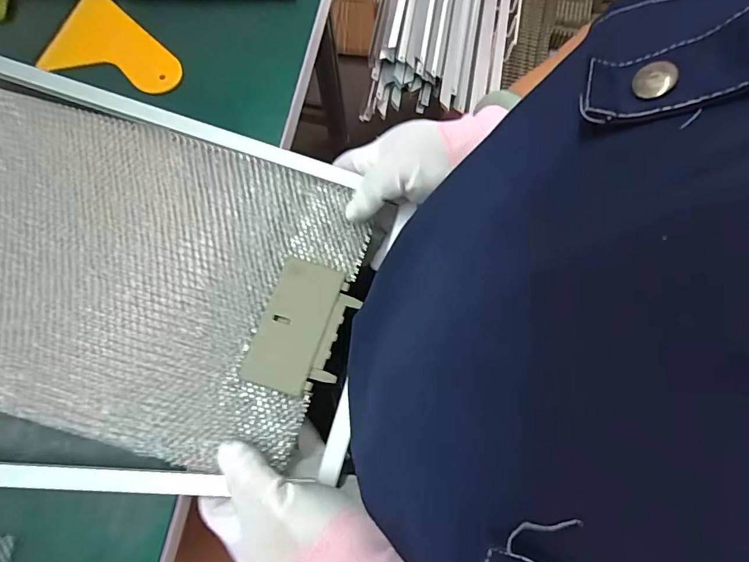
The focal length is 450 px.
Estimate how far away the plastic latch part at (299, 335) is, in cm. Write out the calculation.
Edge pixels: (324, 265), (282, 395)
True size ≈ 8.9 cm
Apparent size = √((324 - 282)² + (395 - 265)²) = 137 px
Distance from the camera = focal length × true size / apparent size = 450 × 8.9 / 137 = 29.2 cm
